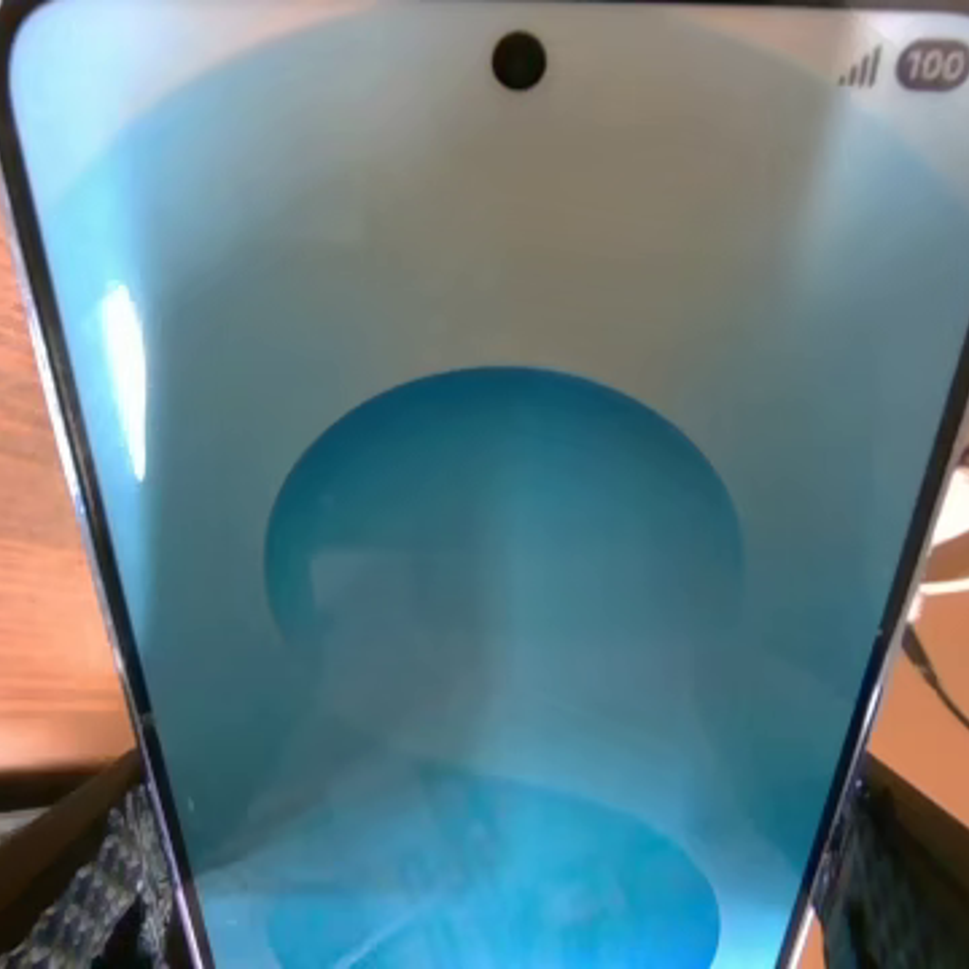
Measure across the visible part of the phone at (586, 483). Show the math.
True size ≈ 7.0 cm
Edges: (71, 483), (943, 483)
Size in the image = 943 - 71 = 872 px
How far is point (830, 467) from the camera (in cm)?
7.0
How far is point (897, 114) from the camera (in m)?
0.06
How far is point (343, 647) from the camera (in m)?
0.08
